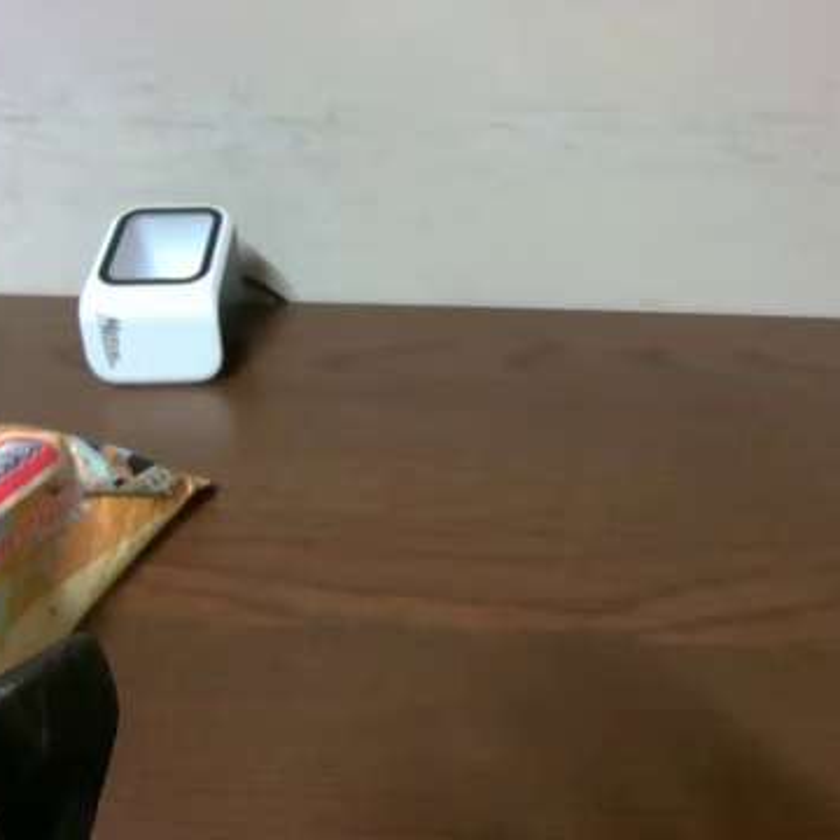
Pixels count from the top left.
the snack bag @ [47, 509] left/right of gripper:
left
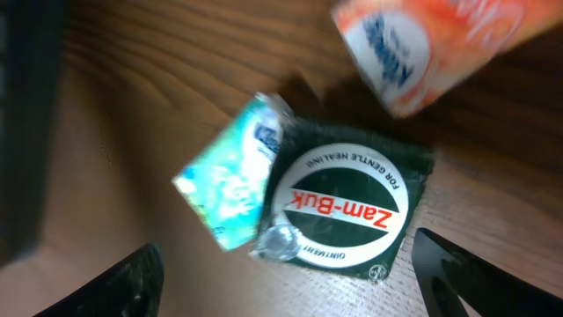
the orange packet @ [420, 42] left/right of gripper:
right
